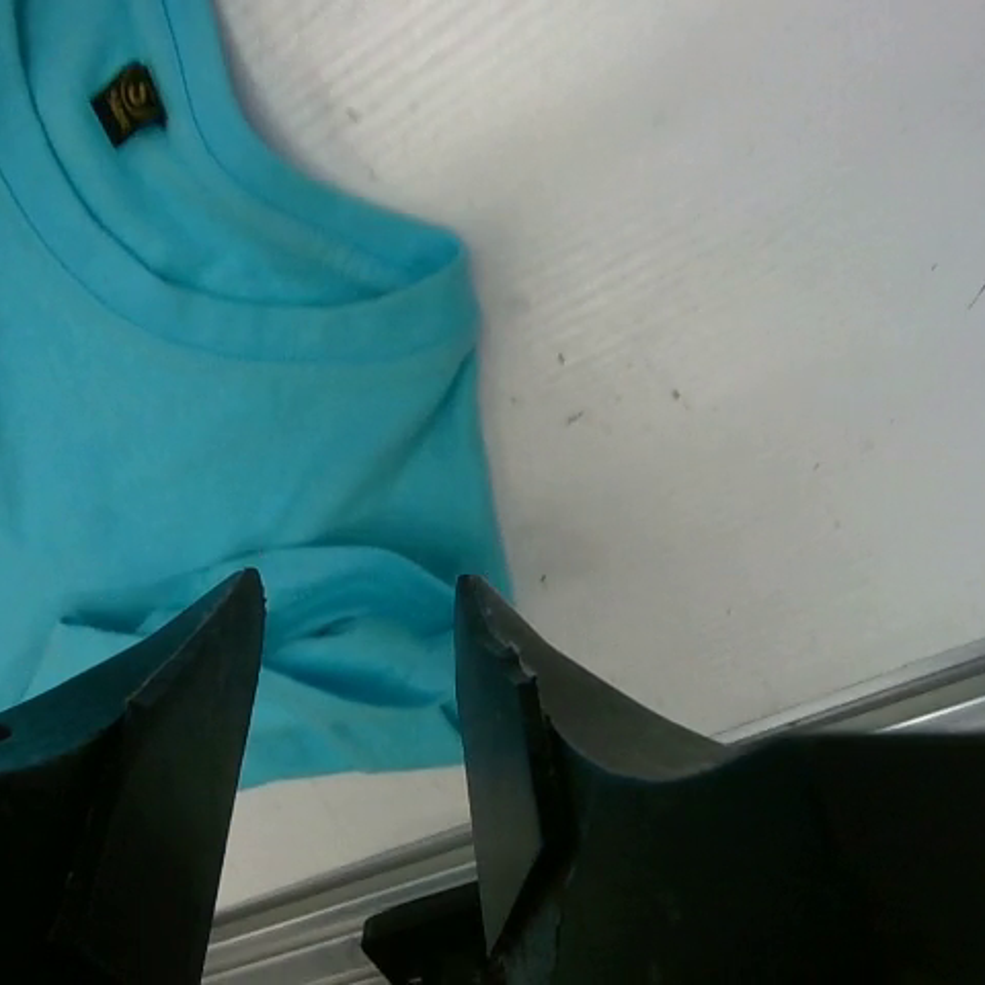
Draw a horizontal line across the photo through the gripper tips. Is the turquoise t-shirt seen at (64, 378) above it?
Yep.
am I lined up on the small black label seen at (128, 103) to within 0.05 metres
nope
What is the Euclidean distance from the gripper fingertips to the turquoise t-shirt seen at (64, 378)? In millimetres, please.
That's about 141 millimetres.
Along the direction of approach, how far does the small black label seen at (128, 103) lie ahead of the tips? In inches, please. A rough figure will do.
Roughly 5 inches.
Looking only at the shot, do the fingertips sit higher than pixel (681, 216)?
Nope.
